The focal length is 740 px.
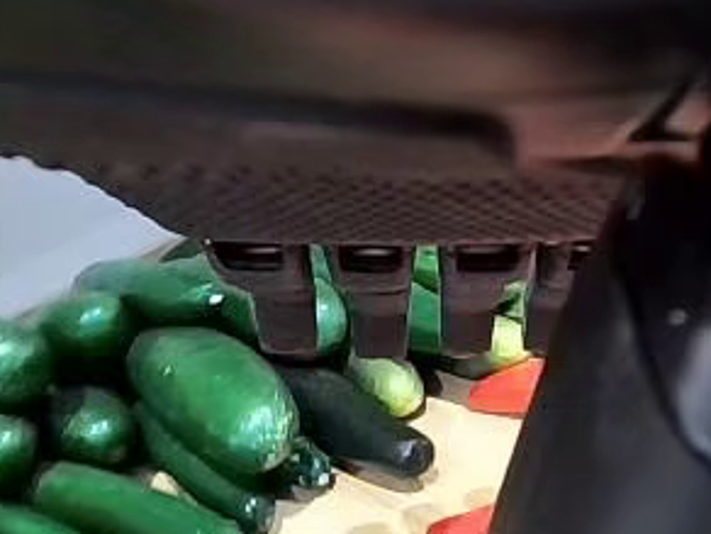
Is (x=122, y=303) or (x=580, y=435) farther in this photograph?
(x=122, y=303)

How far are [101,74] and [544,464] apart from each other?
0.04 metres

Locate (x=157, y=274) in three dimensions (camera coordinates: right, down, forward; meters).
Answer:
(-0.109, 0.006, 0.431)

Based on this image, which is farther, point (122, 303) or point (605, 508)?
point (122, 303)

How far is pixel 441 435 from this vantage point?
337 millimetres

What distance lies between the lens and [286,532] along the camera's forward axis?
0.32 metres

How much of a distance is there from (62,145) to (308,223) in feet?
0.09

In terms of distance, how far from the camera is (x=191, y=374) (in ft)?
1.16

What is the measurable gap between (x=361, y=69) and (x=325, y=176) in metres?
0.02

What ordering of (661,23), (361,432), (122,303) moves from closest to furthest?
(661,23) → (361,432) → (122,303)

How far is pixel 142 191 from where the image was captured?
8.1cm

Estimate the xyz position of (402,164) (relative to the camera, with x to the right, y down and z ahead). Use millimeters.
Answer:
(4, -8, 67)

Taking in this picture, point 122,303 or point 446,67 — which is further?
point 122,303

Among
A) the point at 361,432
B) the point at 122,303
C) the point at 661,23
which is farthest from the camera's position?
the point at 122,303

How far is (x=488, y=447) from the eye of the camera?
0.32 m

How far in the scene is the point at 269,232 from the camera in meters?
0.09

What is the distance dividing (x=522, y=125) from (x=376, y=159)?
0.046 feet

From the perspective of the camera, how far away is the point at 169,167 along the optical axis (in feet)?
0.24

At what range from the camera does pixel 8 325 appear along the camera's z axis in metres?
0.39

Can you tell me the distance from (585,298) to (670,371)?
0.01 metres

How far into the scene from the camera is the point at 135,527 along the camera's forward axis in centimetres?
32.4

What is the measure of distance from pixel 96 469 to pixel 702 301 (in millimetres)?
373

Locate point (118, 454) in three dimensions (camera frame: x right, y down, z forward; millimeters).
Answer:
(-121, 96, 379)
